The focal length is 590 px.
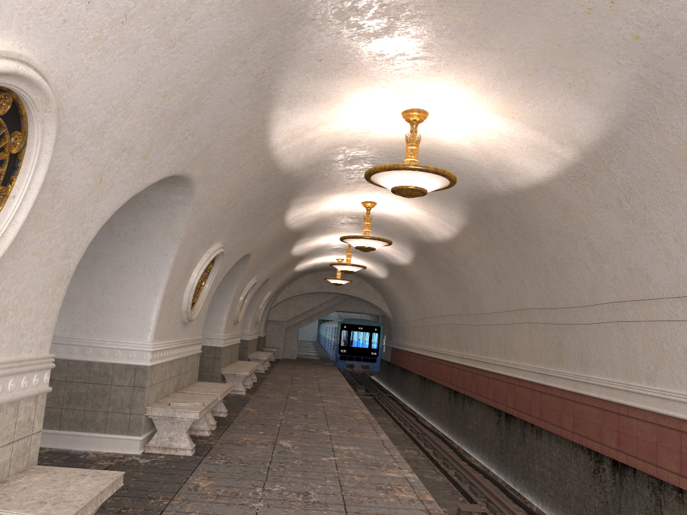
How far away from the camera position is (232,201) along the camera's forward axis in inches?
293

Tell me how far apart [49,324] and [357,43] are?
3137 mm

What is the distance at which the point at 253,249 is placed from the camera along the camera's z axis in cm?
1144

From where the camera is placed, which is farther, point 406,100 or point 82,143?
point 406,100

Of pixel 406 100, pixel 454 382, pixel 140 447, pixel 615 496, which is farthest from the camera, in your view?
pixel 454 382

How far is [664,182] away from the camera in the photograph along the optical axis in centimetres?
536

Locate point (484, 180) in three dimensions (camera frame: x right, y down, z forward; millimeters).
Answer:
(1930, -1050, 8130)

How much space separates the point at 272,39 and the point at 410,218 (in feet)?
26.1

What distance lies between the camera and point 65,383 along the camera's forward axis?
6.66m

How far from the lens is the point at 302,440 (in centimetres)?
825

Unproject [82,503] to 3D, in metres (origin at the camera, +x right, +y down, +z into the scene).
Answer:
(-1.44, 1.35, 3.27)

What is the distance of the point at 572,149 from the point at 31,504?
5.50m

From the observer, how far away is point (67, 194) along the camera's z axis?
12.0 ft

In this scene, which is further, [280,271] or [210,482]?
[280,271]

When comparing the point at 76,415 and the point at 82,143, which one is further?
the point at 76,415

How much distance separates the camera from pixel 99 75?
320 cm

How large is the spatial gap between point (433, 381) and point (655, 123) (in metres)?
13.9

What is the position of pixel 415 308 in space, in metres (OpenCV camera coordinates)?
(2.39, 1.68, 19.68)

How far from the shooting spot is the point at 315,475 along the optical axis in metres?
6.35

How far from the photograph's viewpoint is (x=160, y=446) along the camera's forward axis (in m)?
6.74

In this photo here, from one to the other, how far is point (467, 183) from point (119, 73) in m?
6.04

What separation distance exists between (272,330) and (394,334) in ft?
18.1

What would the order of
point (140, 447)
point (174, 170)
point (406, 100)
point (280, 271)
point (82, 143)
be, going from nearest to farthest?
point (82, 143) < point (174, 170) < point (406, 100) < point (140, 447) < point (280, 271)
